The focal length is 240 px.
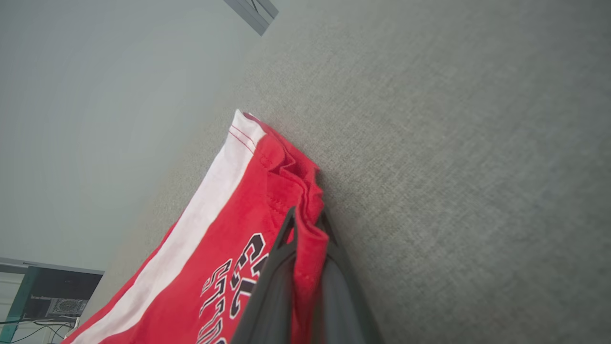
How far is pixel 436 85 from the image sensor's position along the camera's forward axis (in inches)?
3.98

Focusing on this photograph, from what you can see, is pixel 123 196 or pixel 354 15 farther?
pixel 123 196

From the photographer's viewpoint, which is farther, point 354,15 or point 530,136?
point 354,15

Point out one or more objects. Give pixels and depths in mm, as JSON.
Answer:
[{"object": "table", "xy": [453, 143], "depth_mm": 89}, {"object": "shorts", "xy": [224, 239], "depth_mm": 149}]

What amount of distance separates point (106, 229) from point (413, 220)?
36.75 inches

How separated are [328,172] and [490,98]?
73mm

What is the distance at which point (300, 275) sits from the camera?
72 millimetres

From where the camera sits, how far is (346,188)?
114 mm

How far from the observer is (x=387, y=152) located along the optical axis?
0.106m

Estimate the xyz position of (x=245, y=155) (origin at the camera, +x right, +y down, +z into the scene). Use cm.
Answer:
(-4.1, -2.5, 16.0)

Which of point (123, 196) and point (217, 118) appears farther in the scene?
point (123, 196)

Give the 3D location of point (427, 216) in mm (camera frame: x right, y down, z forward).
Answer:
(45, 9, 87)

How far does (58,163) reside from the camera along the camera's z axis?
0.561m

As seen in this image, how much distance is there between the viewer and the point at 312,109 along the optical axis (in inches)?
6.00

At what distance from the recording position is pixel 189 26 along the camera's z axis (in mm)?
498

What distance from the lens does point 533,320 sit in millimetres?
61

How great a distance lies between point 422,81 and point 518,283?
0.087m

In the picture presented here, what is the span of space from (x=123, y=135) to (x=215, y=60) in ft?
0.972
